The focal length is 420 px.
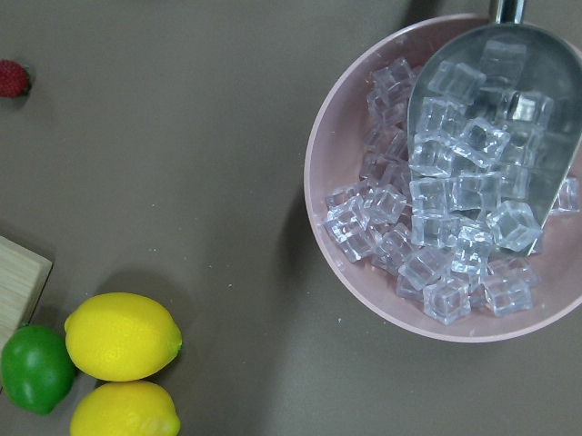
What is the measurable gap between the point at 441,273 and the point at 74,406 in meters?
0.34

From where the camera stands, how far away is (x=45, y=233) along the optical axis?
14.94 inches

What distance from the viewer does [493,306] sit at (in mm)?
277

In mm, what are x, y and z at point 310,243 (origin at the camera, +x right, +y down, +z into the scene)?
(16, 23, 360)

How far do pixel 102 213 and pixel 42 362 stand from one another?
130 mm

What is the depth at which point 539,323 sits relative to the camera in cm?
25.4

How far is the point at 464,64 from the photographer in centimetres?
25.9

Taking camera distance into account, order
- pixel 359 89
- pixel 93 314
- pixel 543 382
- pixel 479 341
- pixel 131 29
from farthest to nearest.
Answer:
1. pixel 131 29
2. pixel 543 382
3. pixel 93 314
4. pixel 359 89
5. pixel 479 341

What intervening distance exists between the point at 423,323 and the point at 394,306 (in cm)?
2.2

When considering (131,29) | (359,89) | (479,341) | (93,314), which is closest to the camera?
(479,341)

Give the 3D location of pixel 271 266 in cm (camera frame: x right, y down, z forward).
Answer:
(-1.8, 4.3, 36.3)

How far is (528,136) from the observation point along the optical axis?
26.0 centimetres

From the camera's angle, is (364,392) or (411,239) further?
(364,392)

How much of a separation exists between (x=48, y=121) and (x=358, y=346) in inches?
13.38

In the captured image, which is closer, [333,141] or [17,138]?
[333,141]

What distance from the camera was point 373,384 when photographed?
35.7 centimetres

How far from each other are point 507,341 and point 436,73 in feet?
0.75

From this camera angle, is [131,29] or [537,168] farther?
[131,29]

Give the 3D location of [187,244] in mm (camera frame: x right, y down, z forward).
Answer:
(-92, 25, 369)

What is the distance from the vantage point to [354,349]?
0.36m

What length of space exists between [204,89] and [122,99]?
0.07 metres

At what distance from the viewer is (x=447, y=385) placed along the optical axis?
0.35 m

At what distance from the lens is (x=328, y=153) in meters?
0.30
